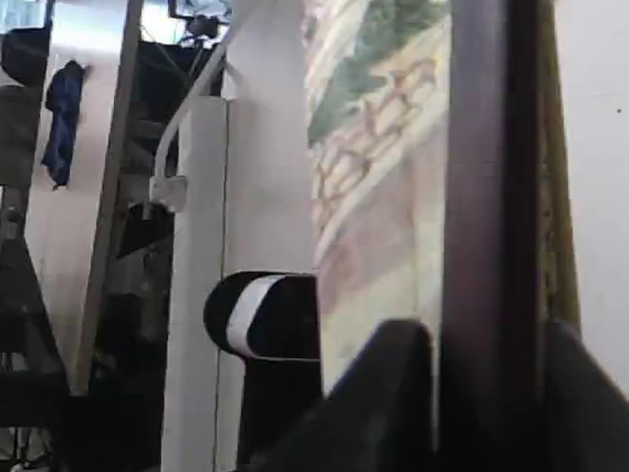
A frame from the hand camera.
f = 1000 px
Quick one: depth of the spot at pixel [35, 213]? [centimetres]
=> Roughly 269.2 centimetres.
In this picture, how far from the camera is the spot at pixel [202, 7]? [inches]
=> Roughly 144.6 inches.
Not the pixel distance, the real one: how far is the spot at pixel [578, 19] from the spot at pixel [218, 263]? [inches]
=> Roughly 22.9 inches.
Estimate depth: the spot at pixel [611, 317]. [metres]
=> Roughly 0.370 metres.
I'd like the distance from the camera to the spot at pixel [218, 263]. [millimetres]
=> Roughly 937 millimetres.
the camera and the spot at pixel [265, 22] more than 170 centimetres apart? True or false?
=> False.
